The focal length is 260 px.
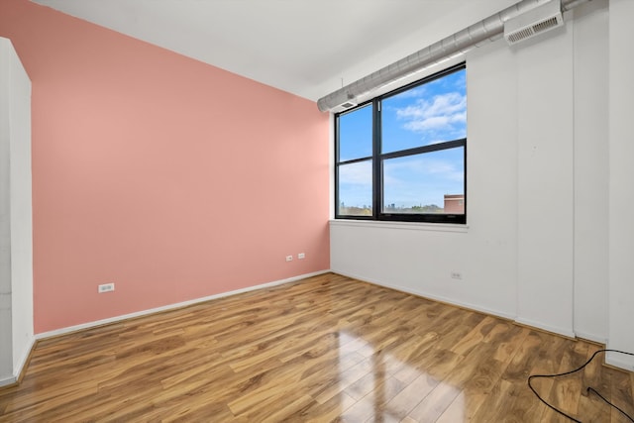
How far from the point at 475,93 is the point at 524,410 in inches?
124

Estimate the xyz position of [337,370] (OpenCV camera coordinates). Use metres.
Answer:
(0.16, 1.24, 1.99)

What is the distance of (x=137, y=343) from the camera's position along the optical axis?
2.45m

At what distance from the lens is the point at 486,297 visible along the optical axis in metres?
3.04

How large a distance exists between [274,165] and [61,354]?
3.24 m

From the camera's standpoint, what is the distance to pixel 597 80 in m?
2.33

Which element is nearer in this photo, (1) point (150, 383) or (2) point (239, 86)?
(1) point (150, 383)

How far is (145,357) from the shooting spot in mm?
2221

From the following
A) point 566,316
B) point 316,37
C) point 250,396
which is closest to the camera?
point 250,396

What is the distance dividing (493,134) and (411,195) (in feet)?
4.47

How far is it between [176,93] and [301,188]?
2.31m

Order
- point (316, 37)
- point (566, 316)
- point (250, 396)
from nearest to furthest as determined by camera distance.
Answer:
point (250, 396) < point (566, 316) < point (316, 37)

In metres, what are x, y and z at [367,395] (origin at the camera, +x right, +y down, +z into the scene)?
(0.34, 1.24, 1.73)

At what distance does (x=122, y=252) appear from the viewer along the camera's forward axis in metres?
2.95

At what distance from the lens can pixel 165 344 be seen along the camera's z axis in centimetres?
243

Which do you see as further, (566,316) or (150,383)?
(566,316)

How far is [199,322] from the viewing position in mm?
2895

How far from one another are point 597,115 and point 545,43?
888mm

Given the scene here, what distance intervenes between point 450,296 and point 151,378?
3316 mm

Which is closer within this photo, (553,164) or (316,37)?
(553,164)

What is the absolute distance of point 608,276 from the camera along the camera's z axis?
2168 mm

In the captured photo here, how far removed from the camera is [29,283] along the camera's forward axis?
2.35 m

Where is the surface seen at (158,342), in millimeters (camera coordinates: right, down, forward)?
(-1517, 1255, 2465)
